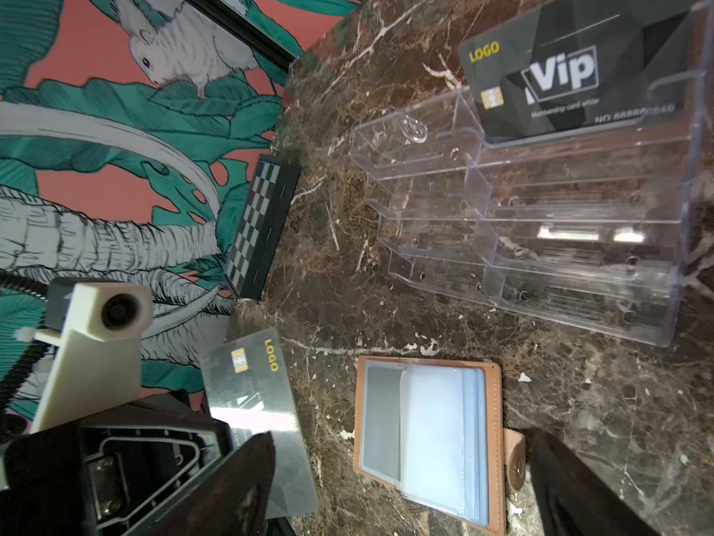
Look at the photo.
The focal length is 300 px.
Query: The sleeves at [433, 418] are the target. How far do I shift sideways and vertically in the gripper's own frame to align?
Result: Right: 2.6 centimetres, down: 11.6 centimetres.
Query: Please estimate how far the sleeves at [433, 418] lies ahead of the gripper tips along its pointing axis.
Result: 10.6 centimetres.
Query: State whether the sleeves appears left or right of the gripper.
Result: Right.
